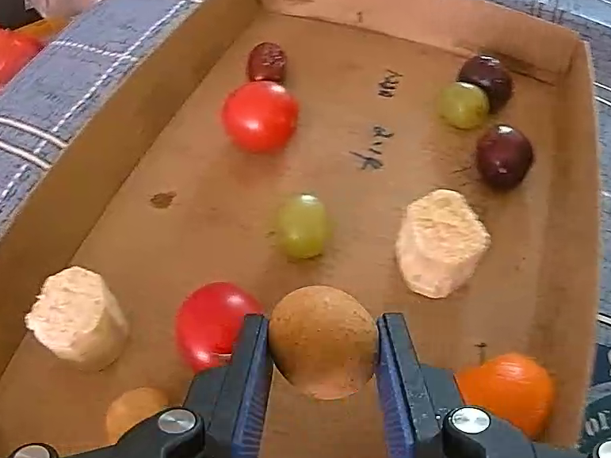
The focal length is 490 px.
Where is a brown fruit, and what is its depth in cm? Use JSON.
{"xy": [322, 344], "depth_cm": 10.7}
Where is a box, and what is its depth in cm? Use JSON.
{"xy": [579, 189], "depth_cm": 18.9}
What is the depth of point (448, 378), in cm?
9.4
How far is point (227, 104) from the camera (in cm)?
21.1
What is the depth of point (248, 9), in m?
0.283
